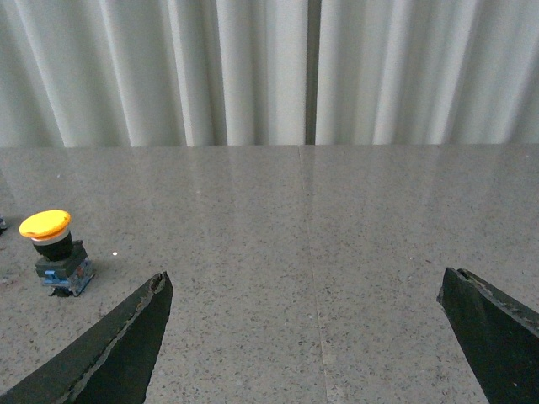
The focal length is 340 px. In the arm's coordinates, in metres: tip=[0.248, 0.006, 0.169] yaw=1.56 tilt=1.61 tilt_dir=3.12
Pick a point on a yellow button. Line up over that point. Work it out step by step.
Yellow button: pixel (55, 252)
Where the gripper would land: below the image
Error right in the image ≈ -0.201 m
Error up in the image ≈ 0.164 m
Image right, in the arm's axes = (cos(yaw), sin(yaw)) = (cos(1.56), sin(1.56)) = (0.011, 1.000)
Image up, in the arm's axes = (-sin(yaw), cos(yaw)) = (-1.000, 0.011)
Move = error right × image right + error up × image up = -0.201 × (0.011, 1.000) + 0.164 × (-1.000, 0.011) = (-0.166, -0.199) m
Target = tip + move = (0.248, 0.006) + (-0.166, -0.199) = (0.082, -0.193) m
Length of the move = √((-0.166)² + (-0.199)²) = 0.259 m
Lined up to begin with (within 0.02 m)? 0.259 ≥ 0.02, so no
